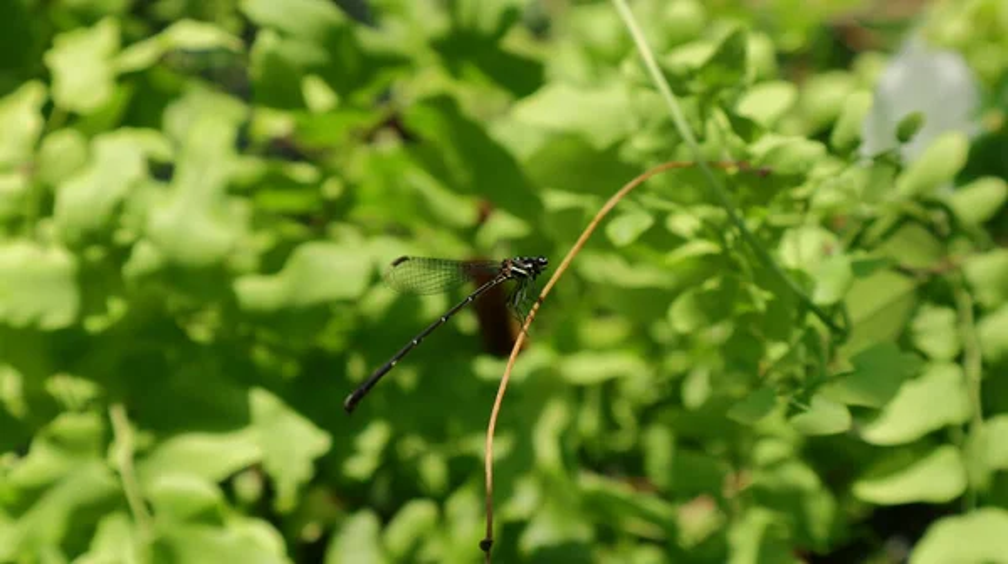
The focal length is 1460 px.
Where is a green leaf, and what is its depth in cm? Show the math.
Position in the image: (200, 187)
Edge pixels: (192, 267), (209, 94)
Apparent size = √((209 - 192)² + (267 - 94)²) = 174 px
Physical size ≈ 3.7 cm
Depth = focal length · physical size / apparent size = 1460 · 3.7 / 174 = 31.0 cm
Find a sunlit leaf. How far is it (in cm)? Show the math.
Position in the image: (286, 443)
Edge pixels: (267, 391), (293, 504)
Apparent size = √((293 - 267)² + (504 - 391)²) = 116 px
Physical size ≈ 2.5 cm
Depth = focal length · physical size / apparent size = 1460 · 2.5 / 116 = 31.5 cm
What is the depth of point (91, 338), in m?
0.311
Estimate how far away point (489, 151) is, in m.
0.336
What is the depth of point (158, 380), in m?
0.315
